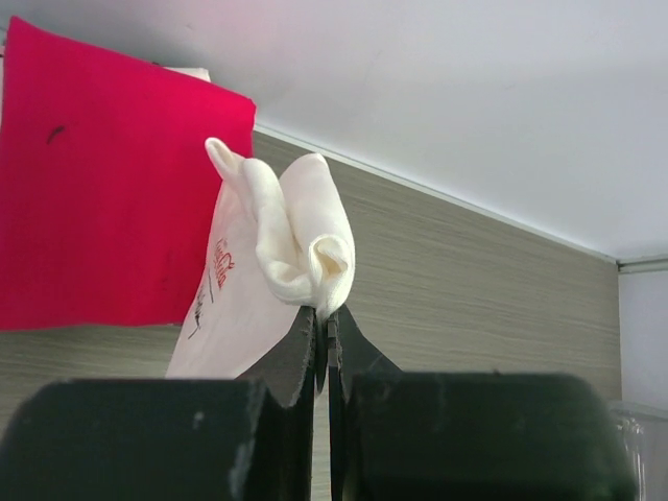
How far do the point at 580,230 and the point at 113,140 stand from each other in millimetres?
793

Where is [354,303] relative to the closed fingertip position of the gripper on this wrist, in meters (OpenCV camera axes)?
(0.030, 0.050, 0.408)

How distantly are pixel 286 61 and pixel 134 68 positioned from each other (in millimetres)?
142

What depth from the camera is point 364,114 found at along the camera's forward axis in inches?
19.16

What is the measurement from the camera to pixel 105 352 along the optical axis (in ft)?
1.34

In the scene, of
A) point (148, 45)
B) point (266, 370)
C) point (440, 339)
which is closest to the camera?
point (266, 370)

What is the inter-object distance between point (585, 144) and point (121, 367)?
0.58 metres

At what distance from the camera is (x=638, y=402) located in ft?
2.74

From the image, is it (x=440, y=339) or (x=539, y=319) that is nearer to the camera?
(x=440, y=339)

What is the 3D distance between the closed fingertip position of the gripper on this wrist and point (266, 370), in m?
0.07

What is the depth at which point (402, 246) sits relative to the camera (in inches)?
24.09

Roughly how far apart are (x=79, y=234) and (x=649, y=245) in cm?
98.3

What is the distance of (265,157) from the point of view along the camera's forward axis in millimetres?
528

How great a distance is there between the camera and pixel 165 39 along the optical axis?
39.8 centimetres

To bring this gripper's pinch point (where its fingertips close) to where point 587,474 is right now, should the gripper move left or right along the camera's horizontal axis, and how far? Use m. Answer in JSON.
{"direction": "right", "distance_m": 0.022}

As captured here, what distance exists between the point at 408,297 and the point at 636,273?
64.2cm

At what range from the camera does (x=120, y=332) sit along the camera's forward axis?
16.45 inches

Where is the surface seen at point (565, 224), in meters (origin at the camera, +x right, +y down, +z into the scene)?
(0.429, -0.052, 0.759)

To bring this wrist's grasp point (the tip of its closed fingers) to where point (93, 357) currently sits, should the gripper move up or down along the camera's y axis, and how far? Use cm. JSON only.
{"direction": "down", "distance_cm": 8.6}

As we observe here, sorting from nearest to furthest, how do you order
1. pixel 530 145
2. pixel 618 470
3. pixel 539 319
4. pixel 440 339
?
1. pixel 618 470
2. pixel 530 145
3. pixel 440 339
4. pixel 539 319

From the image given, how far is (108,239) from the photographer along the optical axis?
0.33 metres

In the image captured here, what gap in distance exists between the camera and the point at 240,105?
39.6 centimetres

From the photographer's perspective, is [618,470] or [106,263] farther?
[106,263]

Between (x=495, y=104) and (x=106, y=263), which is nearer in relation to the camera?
(x=106, y=263)

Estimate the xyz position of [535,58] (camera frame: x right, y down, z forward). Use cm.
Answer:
(18.2, -17.6, 36.8)

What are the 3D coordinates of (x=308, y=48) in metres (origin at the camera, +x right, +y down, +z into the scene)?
(-0.025, -0.196, 0.390)

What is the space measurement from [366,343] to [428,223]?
0.57m
